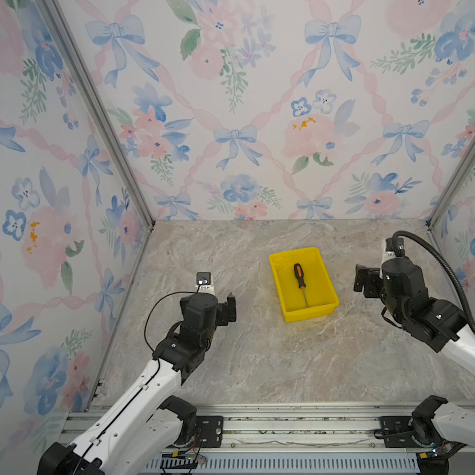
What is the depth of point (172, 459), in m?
0.744
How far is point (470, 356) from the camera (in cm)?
47.3
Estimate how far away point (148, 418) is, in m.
0.506
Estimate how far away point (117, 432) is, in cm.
44.5
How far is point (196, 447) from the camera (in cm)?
73.2
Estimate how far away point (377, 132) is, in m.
0.967
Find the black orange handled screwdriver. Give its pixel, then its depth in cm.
(298, 270), 103.8 cm
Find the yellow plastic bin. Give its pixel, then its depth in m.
(322, 299), 0.999 m
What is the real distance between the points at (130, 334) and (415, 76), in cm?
114.3
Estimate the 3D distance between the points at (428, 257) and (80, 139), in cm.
121.5
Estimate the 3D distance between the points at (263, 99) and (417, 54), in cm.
43.3
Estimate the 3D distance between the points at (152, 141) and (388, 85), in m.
0.755
